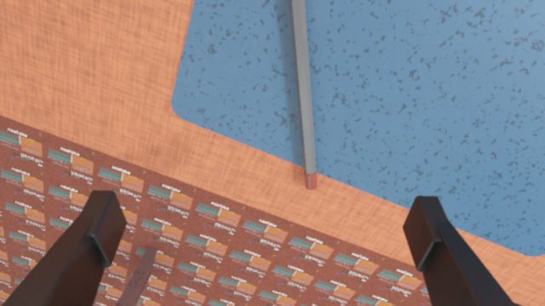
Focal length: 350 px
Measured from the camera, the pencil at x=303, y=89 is 20.3 cm away.
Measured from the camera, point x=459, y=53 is 18.8 cm away.
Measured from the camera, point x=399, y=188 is 24.2 cm away.
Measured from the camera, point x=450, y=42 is 18.6 cm away.
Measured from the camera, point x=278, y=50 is 20.1 cm away.
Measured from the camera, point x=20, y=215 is 175.1 cm away.
